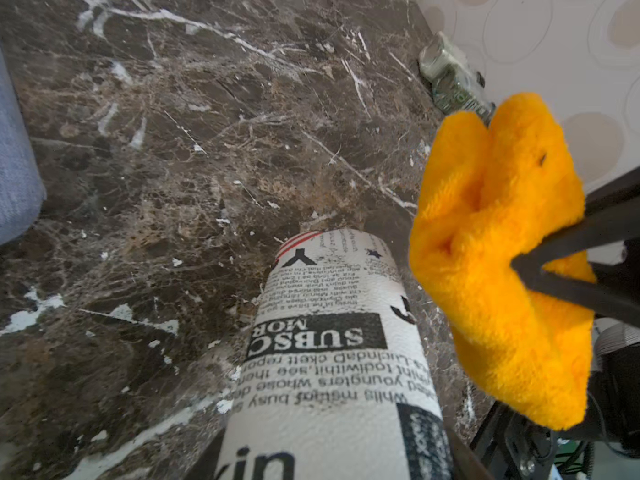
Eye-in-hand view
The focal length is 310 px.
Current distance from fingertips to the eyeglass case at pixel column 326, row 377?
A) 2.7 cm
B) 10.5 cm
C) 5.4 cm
A
